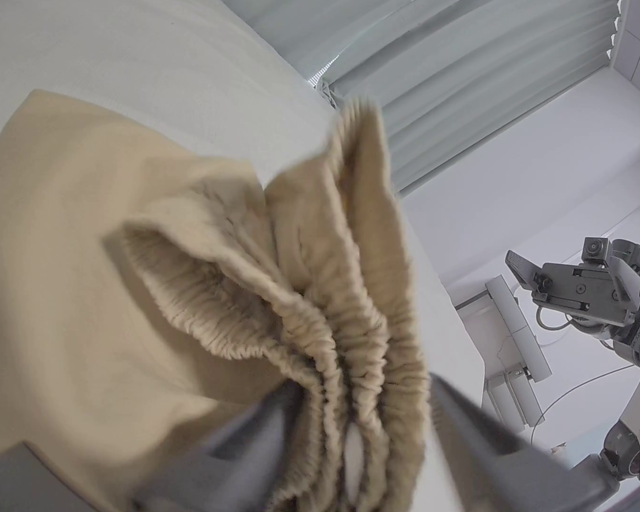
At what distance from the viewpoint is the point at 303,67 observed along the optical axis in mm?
1003

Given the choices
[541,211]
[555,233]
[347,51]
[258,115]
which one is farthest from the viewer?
[555,233]

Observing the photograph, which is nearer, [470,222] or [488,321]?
[470,222]

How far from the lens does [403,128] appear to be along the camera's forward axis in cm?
147.1

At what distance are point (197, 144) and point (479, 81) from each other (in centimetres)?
181.0

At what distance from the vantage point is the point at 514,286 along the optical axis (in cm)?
182.7

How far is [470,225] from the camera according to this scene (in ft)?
5.728

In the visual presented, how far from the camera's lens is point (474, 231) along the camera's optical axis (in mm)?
1736

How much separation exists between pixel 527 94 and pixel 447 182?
39.81 inches

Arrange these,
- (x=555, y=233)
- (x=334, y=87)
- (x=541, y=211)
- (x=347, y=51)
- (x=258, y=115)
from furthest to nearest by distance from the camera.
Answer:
(x=555, y=233), (x=541, y=211), (x=334, y=87), (x=347, y=51), (x=258, y=115)

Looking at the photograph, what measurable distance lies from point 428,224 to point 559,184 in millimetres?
1171

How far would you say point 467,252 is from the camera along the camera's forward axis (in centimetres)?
176.5

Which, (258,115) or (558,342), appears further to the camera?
(558,342)

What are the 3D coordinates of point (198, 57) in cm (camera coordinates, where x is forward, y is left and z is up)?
(27.8, 18.6, 28.0)

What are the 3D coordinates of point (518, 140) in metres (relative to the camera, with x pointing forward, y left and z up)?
(1.498, -1.616, 0.972)

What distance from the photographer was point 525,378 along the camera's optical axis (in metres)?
1.500

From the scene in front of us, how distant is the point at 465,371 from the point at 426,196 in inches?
67.19

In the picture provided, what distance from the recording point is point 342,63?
3.345ft

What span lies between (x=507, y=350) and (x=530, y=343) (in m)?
0.393

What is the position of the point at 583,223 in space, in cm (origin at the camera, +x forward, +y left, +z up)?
(155.3, -255.4, 30.9)

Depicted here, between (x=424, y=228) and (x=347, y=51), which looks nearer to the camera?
(x=347, y=51)

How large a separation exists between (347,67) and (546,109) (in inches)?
72.51

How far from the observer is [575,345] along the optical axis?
1447 mm
